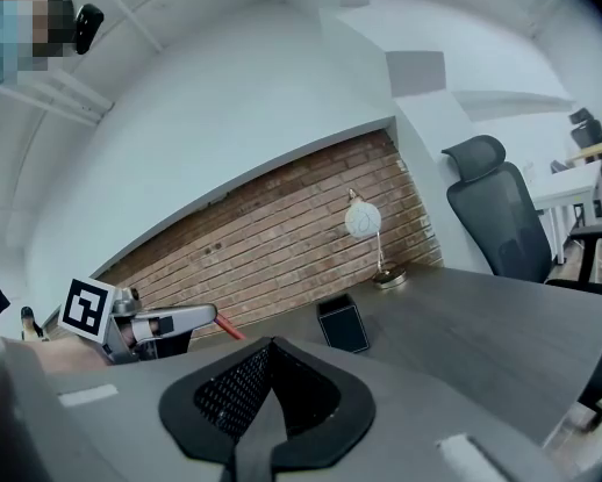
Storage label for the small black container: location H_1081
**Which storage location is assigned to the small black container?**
H_1081

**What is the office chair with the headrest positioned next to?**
The dark grey table

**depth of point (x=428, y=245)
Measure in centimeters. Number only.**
81.8

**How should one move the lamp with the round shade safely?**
Grasp it firmly by its base and avoid pressing on the shade.

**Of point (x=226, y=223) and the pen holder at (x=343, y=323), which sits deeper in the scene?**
point (x=226, y=223)

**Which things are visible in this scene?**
A lamp, a small black container, a dark grey table, a black office chair, a brick wall, a red stick-like object and gripper parts with a black-and-white marker are visible.

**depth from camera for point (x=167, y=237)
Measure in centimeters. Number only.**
85.4

